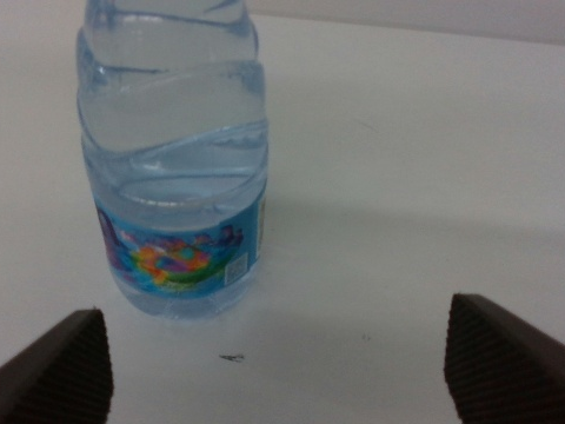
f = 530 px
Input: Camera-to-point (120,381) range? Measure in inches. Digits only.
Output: 7.8
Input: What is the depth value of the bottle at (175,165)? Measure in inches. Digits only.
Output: 6.7
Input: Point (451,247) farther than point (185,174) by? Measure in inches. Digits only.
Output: 3.8
